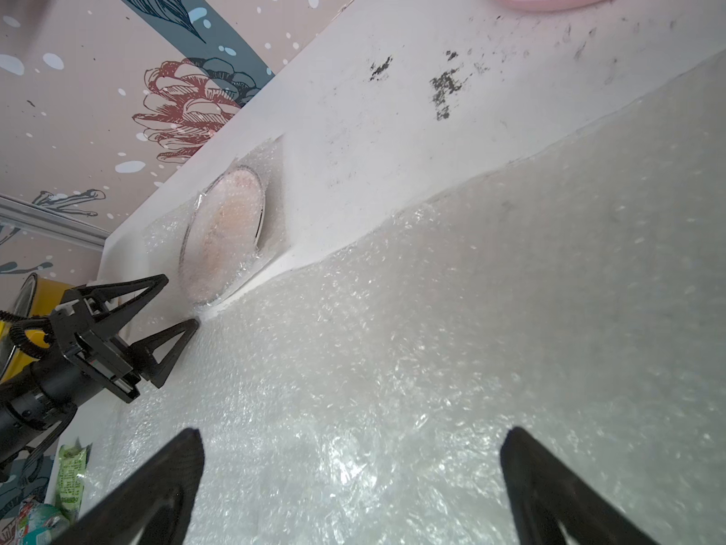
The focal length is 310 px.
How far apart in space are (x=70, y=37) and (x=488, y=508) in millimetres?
691

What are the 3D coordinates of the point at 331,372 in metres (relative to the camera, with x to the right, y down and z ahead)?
(-0.026, 0.077, 0.253)

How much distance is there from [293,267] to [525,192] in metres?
0.21

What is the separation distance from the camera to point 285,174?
37.2 centimetres

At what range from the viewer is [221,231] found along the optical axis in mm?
410

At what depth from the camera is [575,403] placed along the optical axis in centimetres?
16.4

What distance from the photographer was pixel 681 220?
0.526ft

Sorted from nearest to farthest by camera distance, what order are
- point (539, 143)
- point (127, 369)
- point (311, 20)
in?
point (539, 143) < point (127, 369) < point (311, 20)

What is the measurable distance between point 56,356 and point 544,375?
418 millimetres

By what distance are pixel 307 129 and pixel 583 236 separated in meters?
0.31

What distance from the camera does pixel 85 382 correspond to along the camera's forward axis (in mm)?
294

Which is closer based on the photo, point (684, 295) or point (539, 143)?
point (684, 295)

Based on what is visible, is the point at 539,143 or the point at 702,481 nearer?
the point at 702,481

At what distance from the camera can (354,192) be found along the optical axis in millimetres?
296

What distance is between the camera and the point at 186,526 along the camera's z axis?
0.09 meters

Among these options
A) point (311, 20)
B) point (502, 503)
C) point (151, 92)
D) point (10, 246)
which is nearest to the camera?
point (502, 503)

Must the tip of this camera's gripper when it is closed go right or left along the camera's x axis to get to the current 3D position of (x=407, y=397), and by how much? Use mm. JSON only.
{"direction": "right", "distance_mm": 33}

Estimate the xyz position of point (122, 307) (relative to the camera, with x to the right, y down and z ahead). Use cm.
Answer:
(-23.6, 3.2, 29.1)

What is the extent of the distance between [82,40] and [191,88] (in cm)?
14.1

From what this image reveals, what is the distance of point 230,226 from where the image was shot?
15.64 inches

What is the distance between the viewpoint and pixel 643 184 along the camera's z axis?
17.3 centimetres

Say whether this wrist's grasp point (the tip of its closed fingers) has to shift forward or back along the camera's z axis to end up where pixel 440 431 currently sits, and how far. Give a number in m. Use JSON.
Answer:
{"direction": "forward", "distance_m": 0.100}

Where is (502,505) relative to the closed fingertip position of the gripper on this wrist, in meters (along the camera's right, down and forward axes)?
(0.078, 0.067, 0.073)

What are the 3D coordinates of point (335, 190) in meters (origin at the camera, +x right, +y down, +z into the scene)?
(-0.029, -0.079, 0.313)

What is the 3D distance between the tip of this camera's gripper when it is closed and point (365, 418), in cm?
13.9

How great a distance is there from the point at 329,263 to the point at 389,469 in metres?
0.16

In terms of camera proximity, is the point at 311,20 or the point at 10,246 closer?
the point at 311,20
